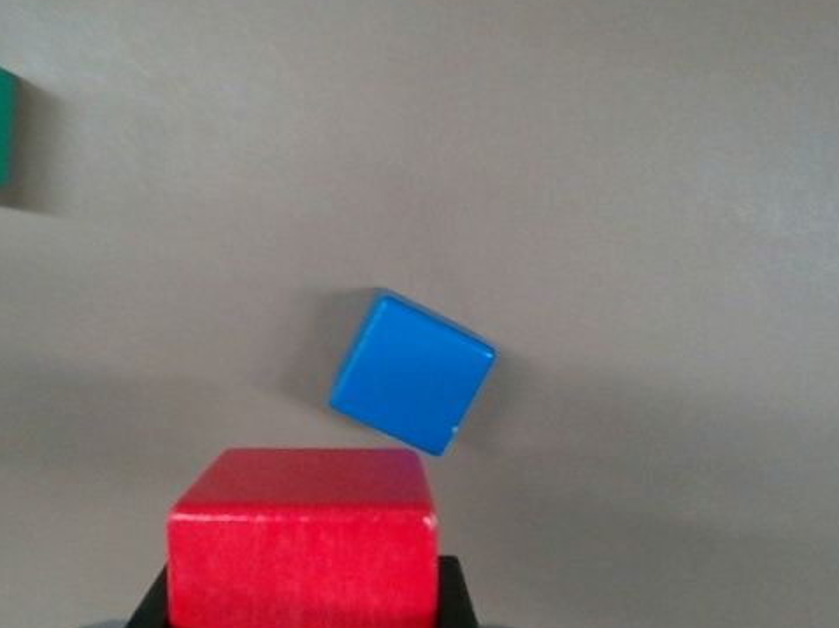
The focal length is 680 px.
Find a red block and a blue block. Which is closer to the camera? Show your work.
Red block: at (302, 549), depth: about 12.5 cm
Blue block: at (416, 369), depth: about 26.4 cm
Depths: 12.5 < 26.4
Answer: red block
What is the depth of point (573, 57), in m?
0.29
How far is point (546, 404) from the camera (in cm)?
31.5
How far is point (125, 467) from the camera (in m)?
0.32
